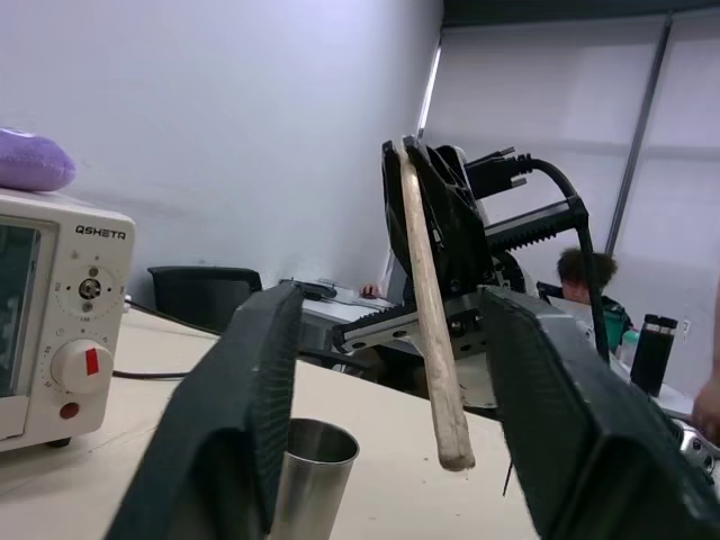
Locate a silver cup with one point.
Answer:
<312, 473>
